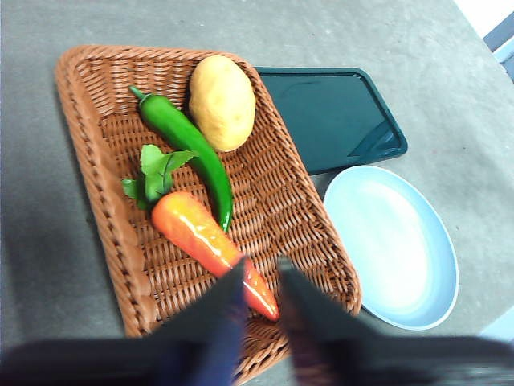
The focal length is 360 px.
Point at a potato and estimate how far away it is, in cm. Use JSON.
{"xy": [222, 100], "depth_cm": 33.6}
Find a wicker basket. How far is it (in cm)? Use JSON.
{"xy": [89, 145], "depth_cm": 26.9}
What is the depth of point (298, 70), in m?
0.52
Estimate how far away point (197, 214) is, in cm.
29.9
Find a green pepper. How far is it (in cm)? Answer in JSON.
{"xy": [210, 170], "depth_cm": 33.8}
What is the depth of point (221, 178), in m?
0.34
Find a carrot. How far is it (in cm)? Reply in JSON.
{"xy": [201, 233], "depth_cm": 29.5}
